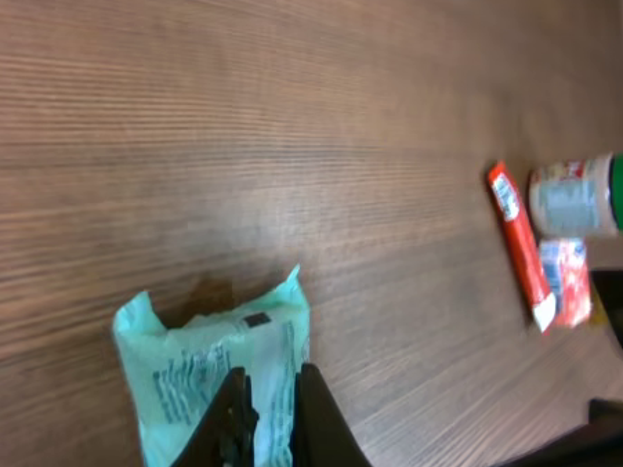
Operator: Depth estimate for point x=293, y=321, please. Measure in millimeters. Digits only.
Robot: 153
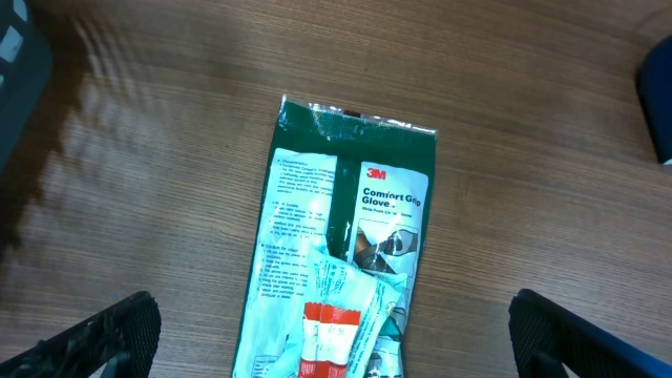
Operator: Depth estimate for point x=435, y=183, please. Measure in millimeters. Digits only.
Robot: 297
